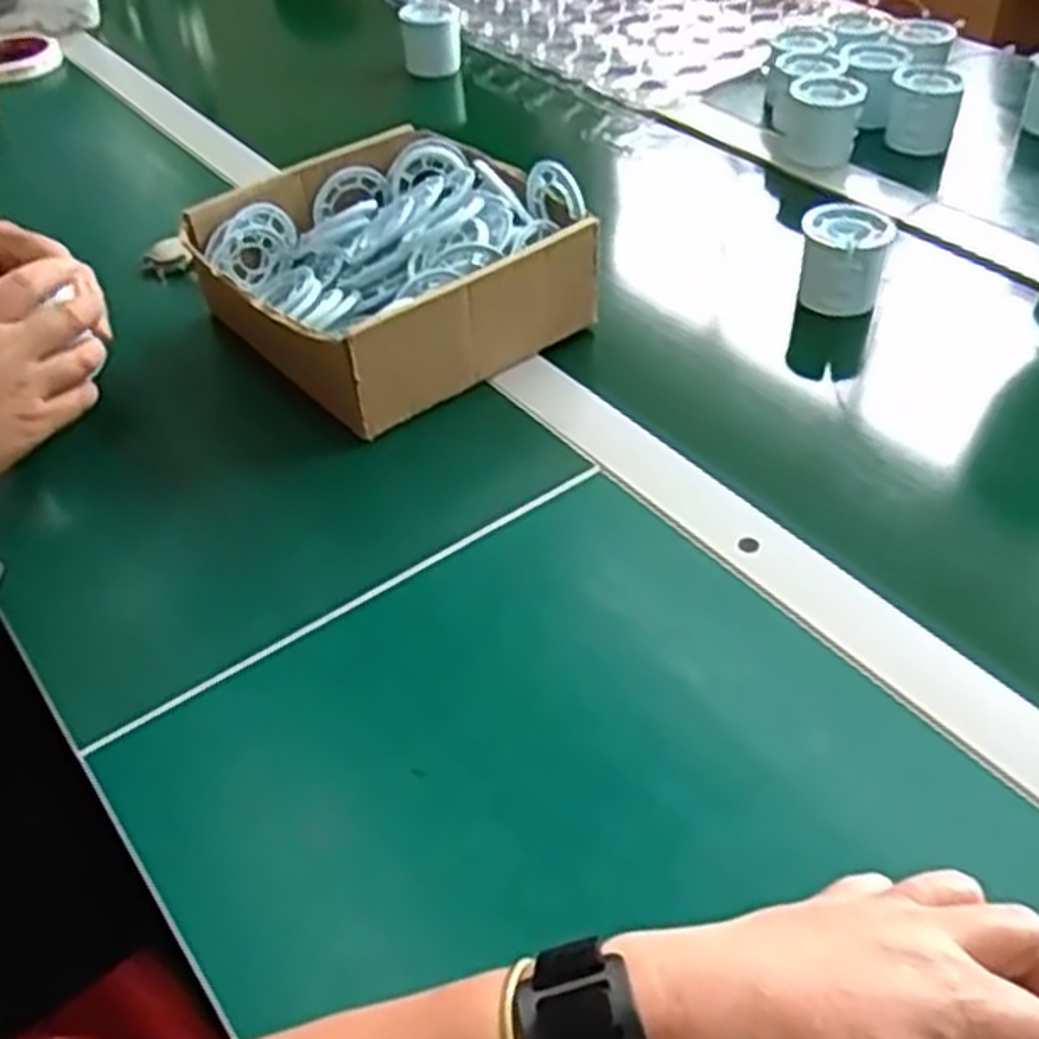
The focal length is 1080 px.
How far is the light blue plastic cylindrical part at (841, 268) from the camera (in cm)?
69.7
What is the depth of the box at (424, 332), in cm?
70.7
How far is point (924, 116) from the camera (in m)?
0.848
